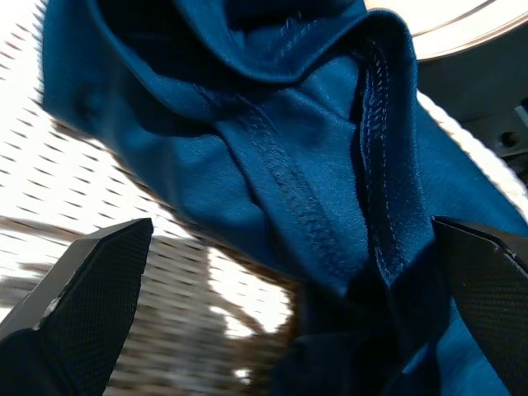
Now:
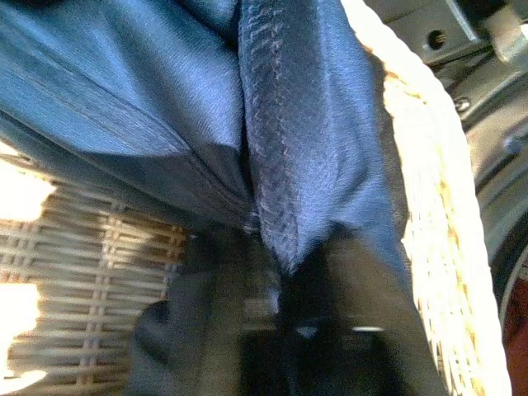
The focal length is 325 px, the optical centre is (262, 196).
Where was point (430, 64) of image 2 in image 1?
[504, 157]
